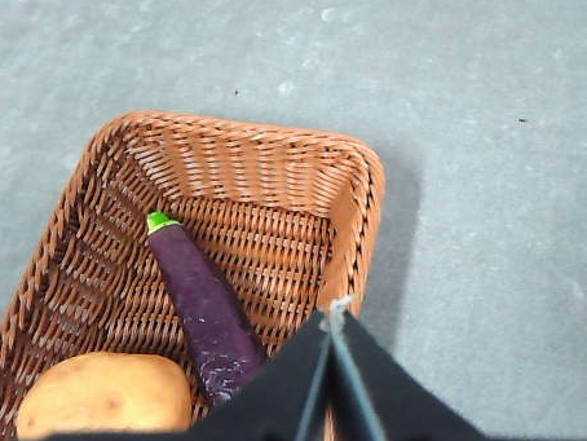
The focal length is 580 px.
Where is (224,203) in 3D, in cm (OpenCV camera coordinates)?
(-4.8, -1.2, 41.2)

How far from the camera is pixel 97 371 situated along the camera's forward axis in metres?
0.31

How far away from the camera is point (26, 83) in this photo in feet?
1.65

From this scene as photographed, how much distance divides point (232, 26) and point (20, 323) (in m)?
0.29

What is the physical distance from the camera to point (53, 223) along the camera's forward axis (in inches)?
14.26

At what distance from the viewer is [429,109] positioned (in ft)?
1.43

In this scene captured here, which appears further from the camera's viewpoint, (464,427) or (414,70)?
(414,70)

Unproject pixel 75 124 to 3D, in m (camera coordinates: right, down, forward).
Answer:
(-0.171, -0.076, 0.475)

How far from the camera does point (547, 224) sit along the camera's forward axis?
1.246 feet

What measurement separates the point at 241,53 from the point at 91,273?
0.726ft

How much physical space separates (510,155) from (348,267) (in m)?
0.17

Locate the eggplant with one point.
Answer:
(206, 308)

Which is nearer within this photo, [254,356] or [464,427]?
[464,427]

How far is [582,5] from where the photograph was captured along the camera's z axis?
459 millimetres

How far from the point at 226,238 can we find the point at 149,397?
129 mm

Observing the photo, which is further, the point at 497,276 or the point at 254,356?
the point at 497,276

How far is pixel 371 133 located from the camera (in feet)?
1.42

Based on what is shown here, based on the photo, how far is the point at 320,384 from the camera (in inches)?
3.95
